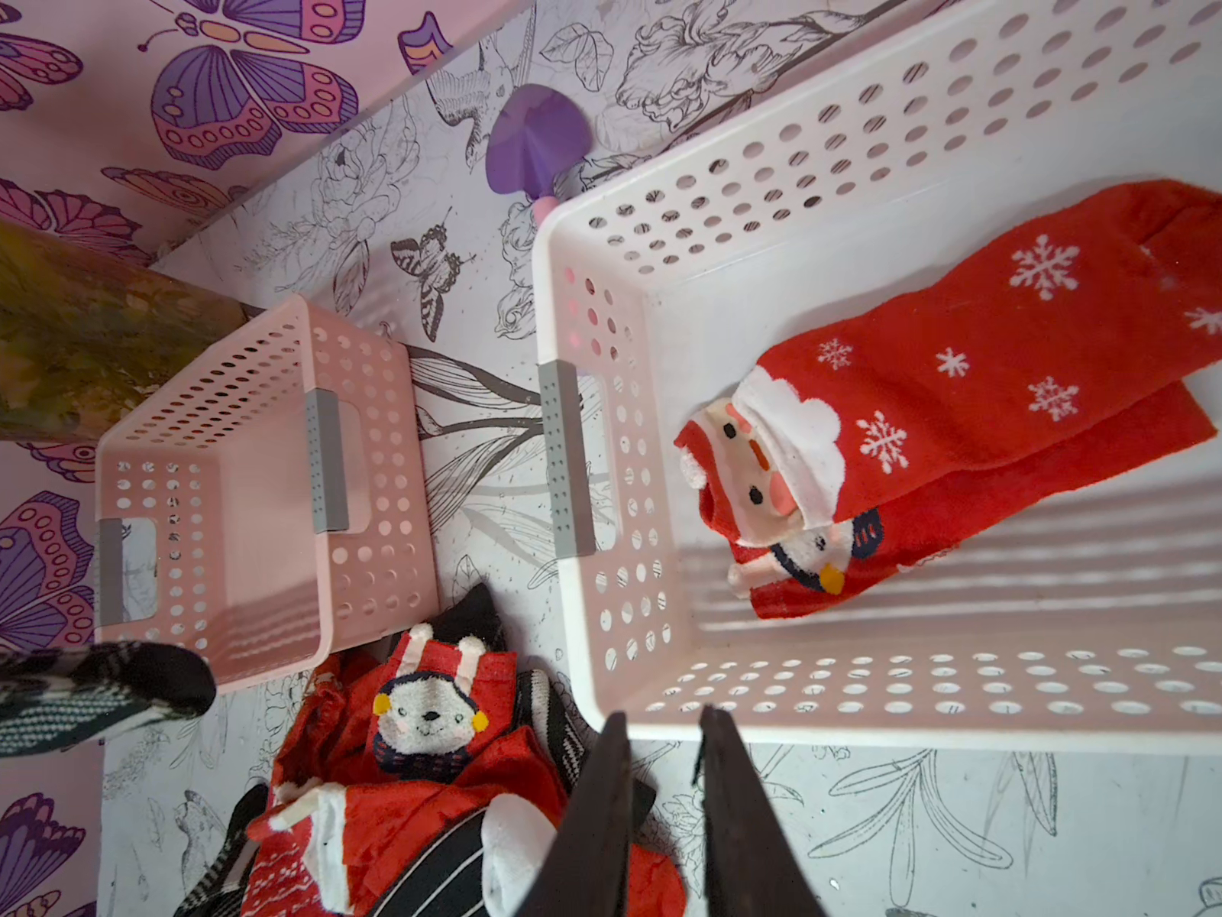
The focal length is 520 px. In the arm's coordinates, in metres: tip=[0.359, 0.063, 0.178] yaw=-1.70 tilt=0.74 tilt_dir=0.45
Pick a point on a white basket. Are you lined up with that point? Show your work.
White basket: at (1184, 609)
Where the gripper would land if lowered vertically: (824, 614)
Offset right in the picture ≈ 0.127 m
Offset up in the picture ≈ 0.011 m
Picture right, in the arm's axes = (cos(yaw), sin(yaw)) = (cos(-1.70), sin(-1.70)) = (-0.129, -0.992)
Picture up, in the arm's axes = (-sin(yaw), cos(yaw)) = (0.992, -0.129)
Move = offset right · picture right + offset up · picture up = 0.127 · (-0.129, -0.992) + 0.011 · (0.992, -0.129) = (-0.005, -0.127) m
Goal = tip + move = (0.359, 0.063) + (-0.005, -0.127) = (0.354, -0.064) m
Distance to move = √((-0.005)² + (-0.127)²) = 0.127 m
Lined up (within 0.02 m)? 0.127 ≥ 0.02, so no
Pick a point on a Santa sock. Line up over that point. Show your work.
Santa sock: at (1143, 284)
Where the gripper would land if lowered vertically: (824, 614)
Offset right in the picture ≈ 0.114 m
Offset up in the picture ≈ 0.115 m
Picture right, in the arm's axes = (cos(yaw), sin(yaw)) = (cos(-1.70), sin(-1.70)) = (-0.129, -0.992)
Picture up, in the arm's axes = (-sin(yaw), cos(yaw)) = (0.992, -0.129)
Move = offset right · picture right + offset up · picture up = 0.114 · (-0.129, -0.992) + 0.115 · (0.992, -0.129) = (0.099, -0.128) m
Goal = tip + move = (0.359, 0.063) + (0.099, -0.128) = (0.458, -0.065) m
Distance to move = √(0.099² + (-0.128)²) = 0.162 m
Lined up to begin with (within 0.02 m)? 0.162 ≥ 0.02, so no
